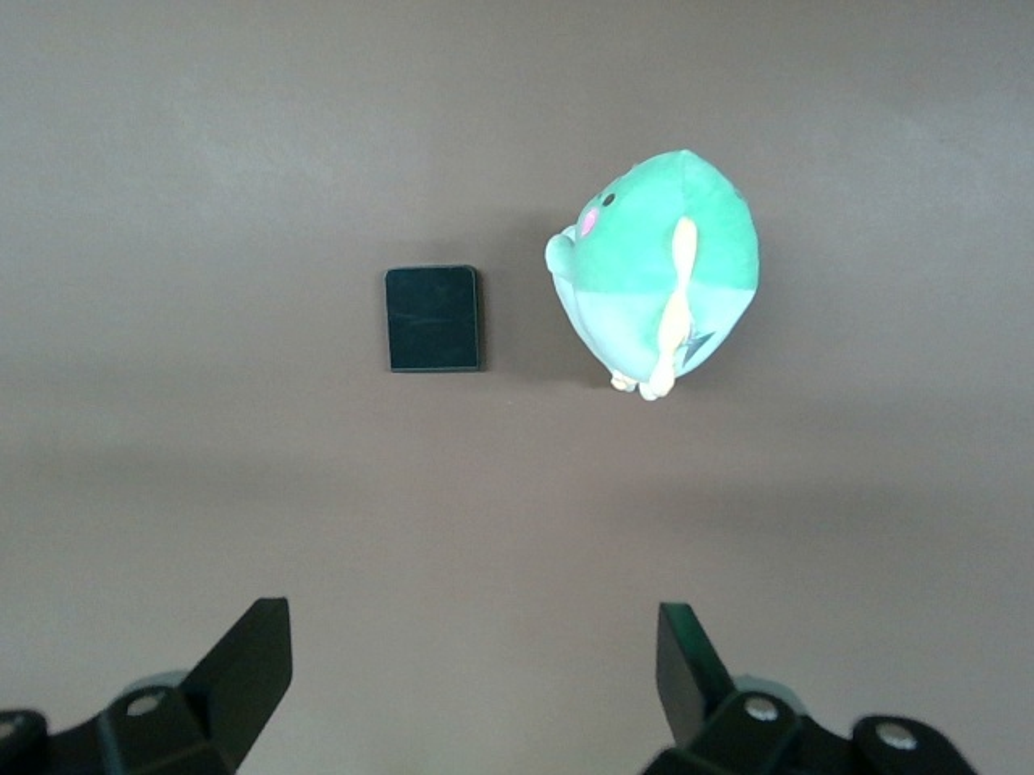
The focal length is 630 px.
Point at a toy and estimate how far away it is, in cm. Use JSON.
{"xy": [655, 267], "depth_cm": 31.6}
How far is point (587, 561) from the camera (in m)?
0.547
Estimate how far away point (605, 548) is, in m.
0.544
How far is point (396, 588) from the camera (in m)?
0.563
